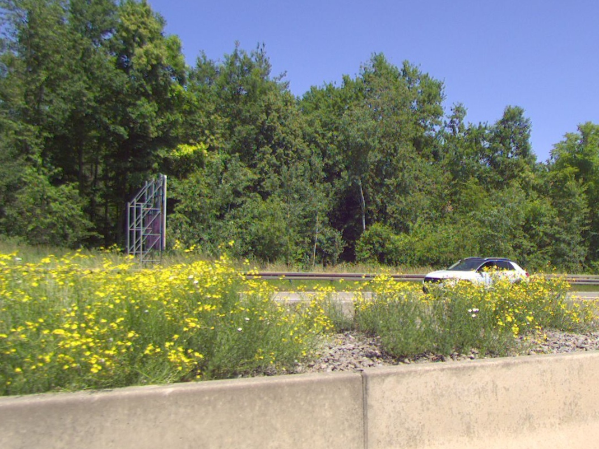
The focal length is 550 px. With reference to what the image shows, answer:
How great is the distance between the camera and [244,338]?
11.9ft

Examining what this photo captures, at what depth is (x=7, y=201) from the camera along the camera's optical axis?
106ft

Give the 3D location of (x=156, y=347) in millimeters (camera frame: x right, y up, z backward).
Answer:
(-756, -632, -2968)

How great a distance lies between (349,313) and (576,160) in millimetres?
50413

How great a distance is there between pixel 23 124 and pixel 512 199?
31261 millimetres

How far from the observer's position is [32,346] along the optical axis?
2866mm

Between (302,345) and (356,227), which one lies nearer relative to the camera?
(302,345)

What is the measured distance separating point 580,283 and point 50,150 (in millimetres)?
32948

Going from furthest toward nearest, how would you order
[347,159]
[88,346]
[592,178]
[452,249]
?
1. [592,178]
2. [347,159]
3. [452,249]
4. [88,346]

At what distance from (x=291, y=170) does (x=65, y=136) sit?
15.8 meters

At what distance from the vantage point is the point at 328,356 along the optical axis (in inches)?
167

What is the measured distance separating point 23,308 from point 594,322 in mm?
6217

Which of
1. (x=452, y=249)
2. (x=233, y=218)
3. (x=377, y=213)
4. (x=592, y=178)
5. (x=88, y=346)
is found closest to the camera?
(x=88, y=346)

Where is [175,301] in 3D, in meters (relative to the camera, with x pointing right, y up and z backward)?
(-0.80, -0.49, -3.65)

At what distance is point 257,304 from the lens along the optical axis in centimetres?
417

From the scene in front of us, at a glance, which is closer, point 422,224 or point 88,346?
point 88,346

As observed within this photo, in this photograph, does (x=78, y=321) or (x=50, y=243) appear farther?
(x=50, y=243)

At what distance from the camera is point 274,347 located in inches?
146

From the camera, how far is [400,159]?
40631 mm

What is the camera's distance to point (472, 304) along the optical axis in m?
5.24

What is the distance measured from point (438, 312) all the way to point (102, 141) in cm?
3784

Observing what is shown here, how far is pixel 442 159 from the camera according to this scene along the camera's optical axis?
1920 inches

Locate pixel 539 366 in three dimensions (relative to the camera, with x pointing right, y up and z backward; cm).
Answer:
(176, -99, -383)
